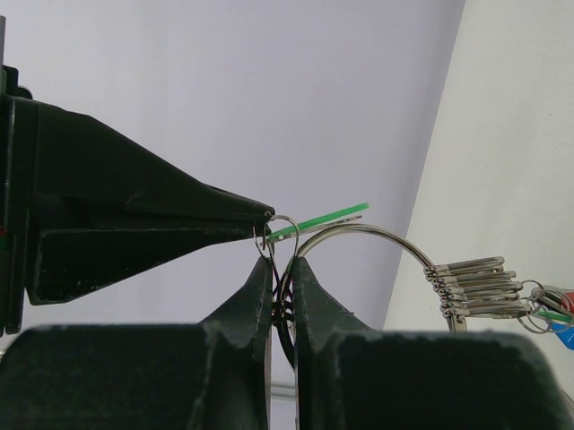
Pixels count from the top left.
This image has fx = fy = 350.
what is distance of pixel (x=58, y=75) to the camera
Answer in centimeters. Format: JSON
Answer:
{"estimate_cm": 66.9}
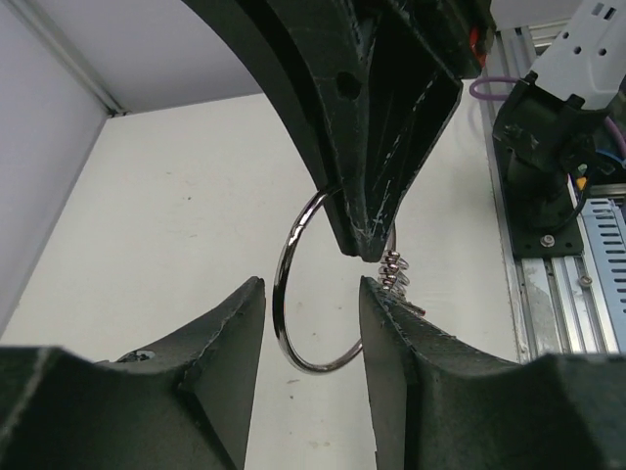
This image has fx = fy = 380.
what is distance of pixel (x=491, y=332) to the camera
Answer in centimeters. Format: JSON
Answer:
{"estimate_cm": 39.8}
